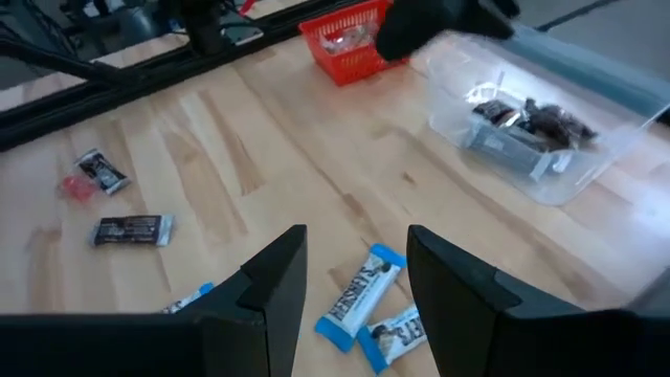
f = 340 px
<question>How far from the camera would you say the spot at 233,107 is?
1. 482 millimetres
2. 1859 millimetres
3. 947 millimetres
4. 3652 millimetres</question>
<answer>1.</answer>
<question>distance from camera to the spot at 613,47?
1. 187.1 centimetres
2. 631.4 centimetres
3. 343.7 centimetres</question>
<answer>1.</answer>
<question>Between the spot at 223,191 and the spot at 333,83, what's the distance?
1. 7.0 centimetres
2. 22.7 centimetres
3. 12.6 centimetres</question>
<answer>2.</answer>
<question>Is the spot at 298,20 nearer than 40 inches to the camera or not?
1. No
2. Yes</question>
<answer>2.</answer>
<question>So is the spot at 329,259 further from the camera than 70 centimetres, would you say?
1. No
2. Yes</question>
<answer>1.</answer>
